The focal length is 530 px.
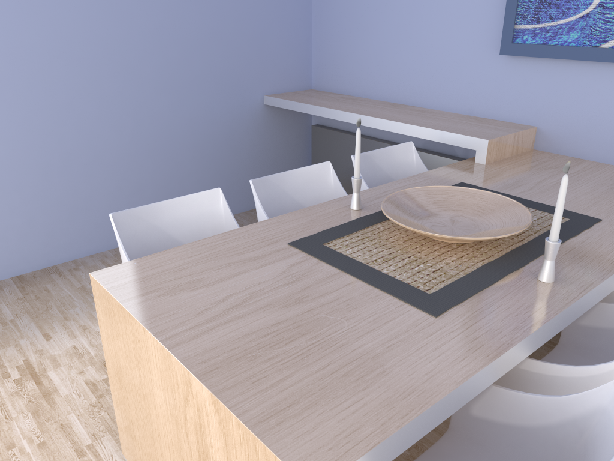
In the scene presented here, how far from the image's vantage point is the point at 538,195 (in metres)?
2.18

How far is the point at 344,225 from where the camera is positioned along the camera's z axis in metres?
1.88

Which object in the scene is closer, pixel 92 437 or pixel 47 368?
pixel 92 437

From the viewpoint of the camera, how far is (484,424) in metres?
1.33

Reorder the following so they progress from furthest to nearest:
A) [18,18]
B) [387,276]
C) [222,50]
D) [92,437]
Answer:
1. [222,50]
2. [18,18]
3. [92,437]
4. [387,276]

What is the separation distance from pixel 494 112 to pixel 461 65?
0.34 m

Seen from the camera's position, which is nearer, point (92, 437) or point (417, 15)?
point (92, 437)

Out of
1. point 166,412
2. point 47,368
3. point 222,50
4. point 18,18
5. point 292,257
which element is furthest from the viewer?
point 222,50

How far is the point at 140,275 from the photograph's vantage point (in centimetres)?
155

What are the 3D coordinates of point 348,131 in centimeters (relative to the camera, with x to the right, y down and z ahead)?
(30, -73, 392)

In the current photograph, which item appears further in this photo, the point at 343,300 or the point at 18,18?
the point at 18,18

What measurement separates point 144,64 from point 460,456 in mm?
2794

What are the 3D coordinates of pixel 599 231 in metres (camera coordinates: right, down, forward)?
(1.01, 0.00, 1.83)

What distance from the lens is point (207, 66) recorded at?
3.47 metres

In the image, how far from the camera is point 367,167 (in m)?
2.62

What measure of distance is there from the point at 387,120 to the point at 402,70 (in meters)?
0.59

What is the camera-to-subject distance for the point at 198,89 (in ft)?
11.4

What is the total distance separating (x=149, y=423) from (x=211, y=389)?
1.66 ft

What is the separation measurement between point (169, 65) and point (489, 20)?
1892 millimetres

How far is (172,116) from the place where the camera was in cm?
342

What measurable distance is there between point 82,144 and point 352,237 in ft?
6.69

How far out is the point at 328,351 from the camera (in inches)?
47.3

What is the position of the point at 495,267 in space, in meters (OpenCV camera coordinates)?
(0.56, 0.11, 1.58)
